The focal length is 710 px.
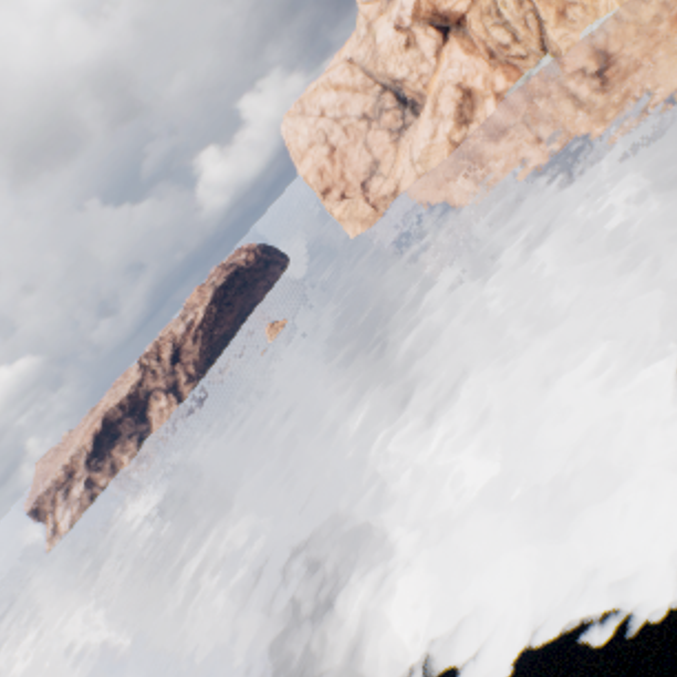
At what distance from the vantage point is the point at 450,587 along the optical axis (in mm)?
44593

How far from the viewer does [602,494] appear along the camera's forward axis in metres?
39.4

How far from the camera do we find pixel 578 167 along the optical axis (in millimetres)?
75281

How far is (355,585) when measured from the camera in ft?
176

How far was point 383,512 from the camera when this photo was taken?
57.8 metres

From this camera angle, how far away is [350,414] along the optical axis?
78917 millimetres

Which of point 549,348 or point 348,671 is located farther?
point 549,348

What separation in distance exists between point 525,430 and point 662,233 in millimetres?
18451

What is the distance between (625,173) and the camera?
6501cm

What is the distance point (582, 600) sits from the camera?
35.6 m

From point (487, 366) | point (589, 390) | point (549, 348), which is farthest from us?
point (487, 366)

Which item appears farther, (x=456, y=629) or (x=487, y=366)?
(x=487, y=366)

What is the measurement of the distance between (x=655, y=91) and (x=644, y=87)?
3.66m

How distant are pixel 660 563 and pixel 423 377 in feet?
124

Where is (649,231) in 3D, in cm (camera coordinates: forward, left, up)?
(5454, -2417, 840)

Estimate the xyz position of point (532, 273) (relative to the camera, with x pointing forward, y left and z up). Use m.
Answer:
(66.40, -18.34, 6.26)

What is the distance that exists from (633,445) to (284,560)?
37.3m

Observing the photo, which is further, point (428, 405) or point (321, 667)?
point (428, 405)

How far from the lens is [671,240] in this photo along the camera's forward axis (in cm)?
5120

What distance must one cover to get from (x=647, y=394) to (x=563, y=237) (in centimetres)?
2761

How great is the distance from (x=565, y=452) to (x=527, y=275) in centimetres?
2619

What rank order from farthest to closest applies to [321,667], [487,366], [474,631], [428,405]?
[428,405]
[487,366]
[321,667]
[474,631]

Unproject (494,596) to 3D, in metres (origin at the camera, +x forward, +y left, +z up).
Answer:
(40.88, -8.97, -14.59)
